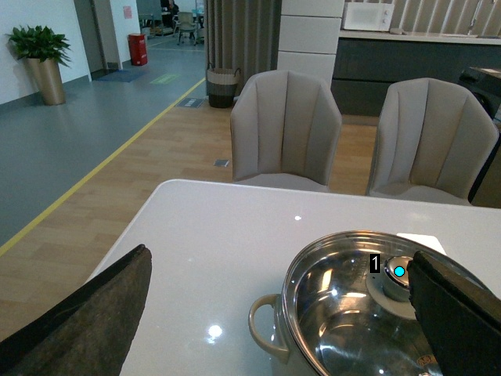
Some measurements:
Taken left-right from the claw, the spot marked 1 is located one hundred forty-three millimetres right.
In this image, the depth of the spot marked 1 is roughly three hundred fourteen millimetres.
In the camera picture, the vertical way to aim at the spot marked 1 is down.
